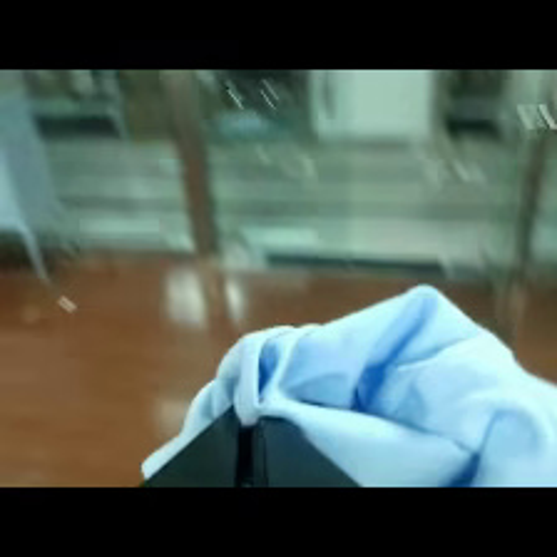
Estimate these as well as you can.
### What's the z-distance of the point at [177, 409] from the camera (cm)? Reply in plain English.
In this image, the depth of the point at [177, 409] is roughly 107.4 centimetres.

